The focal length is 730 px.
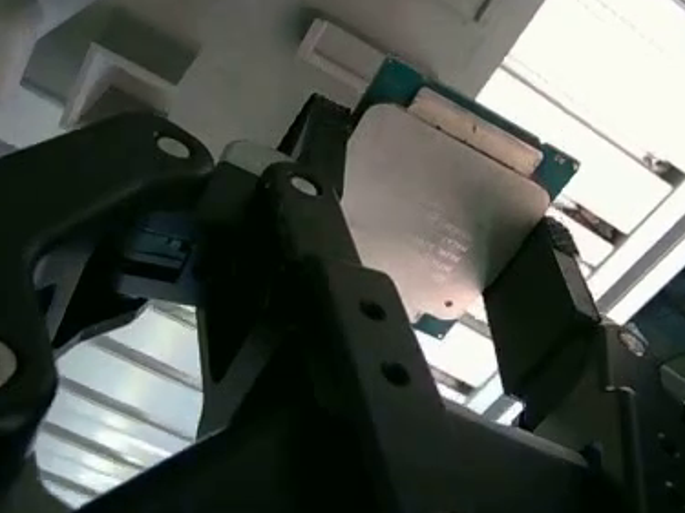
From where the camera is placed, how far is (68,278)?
93mm

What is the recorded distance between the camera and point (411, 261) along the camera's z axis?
0.154 metres

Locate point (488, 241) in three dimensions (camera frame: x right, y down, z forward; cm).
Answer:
(3.1, -0.3, 15.1)

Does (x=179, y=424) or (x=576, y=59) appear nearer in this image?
(x=576, y=59)

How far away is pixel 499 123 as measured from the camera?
0.140 m

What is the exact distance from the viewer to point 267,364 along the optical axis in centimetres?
9.7

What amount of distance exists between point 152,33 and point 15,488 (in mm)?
254

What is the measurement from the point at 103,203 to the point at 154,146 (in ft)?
0.057

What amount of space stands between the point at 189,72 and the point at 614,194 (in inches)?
7.79

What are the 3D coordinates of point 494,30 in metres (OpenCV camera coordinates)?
(0.061, -0.090, 0.282)

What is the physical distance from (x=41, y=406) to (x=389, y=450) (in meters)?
0.032

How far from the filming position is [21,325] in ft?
0.232

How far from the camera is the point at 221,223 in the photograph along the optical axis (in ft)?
0.352

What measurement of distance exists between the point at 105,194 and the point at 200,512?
0.144 feet

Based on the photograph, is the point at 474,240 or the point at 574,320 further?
the point at 474,240

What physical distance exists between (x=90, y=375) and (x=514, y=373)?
0.320 m

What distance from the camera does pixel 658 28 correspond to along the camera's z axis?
28.6 cm

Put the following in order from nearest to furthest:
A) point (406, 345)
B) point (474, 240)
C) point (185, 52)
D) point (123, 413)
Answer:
point (406, 345) → point (474, 240) → point (185, 52) → point (123, 413)

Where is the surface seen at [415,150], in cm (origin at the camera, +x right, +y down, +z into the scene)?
(1.4, -2.1, 14.0)

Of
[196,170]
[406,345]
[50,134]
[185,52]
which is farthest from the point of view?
[50,134]

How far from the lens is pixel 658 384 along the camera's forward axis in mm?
109

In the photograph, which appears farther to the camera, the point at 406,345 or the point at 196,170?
the point at 196,170

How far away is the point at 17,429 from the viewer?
6.3 centimetres
